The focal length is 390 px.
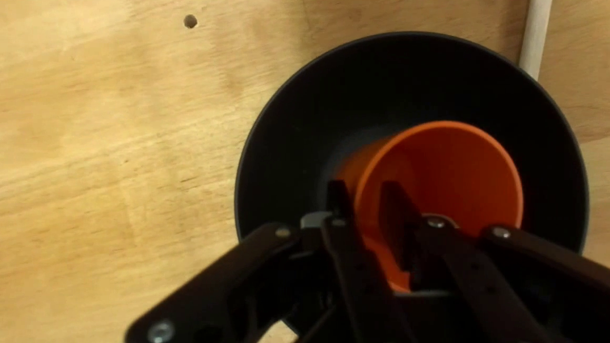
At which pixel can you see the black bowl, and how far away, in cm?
(410, 76), 21.6 cm

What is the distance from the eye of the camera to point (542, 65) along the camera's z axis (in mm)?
246

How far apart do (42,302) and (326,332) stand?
285mm

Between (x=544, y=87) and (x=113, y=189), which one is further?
(x=113, y=189)

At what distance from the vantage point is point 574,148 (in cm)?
18.2

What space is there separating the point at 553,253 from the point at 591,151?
175 millimetres

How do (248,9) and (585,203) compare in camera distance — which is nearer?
(585,203)

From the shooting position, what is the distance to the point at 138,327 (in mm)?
82

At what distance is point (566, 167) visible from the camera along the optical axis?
188mm

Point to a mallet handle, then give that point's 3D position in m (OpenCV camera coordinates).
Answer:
(538,26), at (0.140, -0.087, 0.234)

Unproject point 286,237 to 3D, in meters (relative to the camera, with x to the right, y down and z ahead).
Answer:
(-0.006, 0.020, 0.117)

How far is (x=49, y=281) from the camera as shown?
0.28m

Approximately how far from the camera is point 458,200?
20.0 cm

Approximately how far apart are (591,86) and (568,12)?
48 millimetres

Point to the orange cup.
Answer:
(458, 172)

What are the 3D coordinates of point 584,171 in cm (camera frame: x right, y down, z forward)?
(13.0, 0.0, 18.3)

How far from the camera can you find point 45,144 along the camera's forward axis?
278 mm

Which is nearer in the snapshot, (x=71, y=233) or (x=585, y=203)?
(x=585, y=203)

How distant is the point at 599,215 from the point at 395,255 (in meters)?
0.18

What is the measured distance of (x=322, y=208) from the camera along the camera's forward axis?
0.26 m
